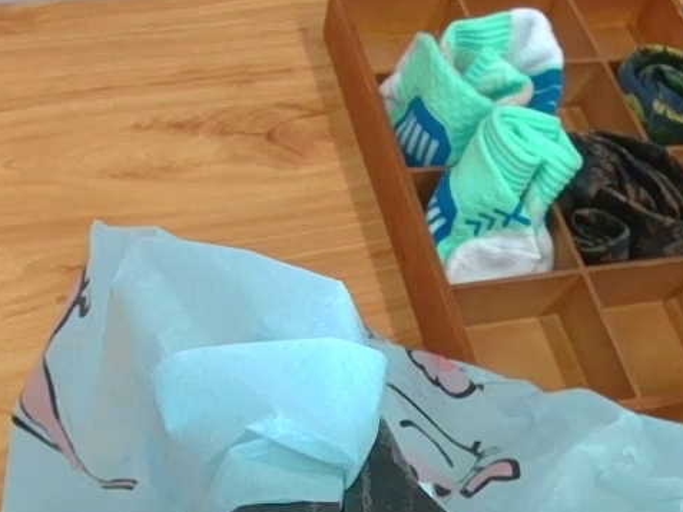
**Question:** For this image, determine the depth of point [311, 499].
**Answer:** 10.7 cm

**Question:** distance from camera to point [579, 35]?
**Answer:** 66.9 cm

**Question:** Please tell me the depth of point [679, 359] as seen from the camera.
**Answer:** 56.0 cm

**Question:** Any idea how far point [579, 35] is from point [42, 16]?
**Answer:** 37.6 cm

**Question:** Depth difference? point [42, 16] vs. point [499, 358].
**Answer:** 11.4 cm

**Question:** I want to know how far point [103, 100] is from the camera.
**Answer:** 61.7 cm

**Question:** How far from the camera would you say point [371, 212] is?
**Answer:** 59.6 cm

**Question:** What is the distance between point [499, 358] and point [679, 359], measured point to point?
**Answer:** 11.5 cm

